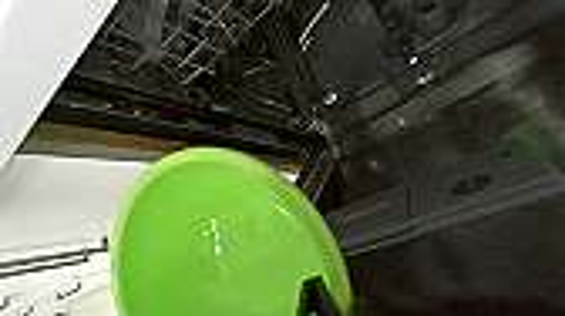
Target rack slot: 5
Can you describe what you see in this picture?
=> A tilted view shows a bright green, round dish in front of what looks like an open dishwasher, with a dark interior and a wire rack.
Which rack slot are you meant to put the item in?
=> Slot 5
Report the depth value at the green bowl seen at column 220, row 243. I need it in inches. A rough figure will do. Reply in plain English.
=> About 7 inches.
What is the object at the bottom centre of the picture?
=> A green bowl or plate
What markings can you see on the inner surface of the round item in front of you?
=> It has small white glints of reflected light on an otherwise plain surface.
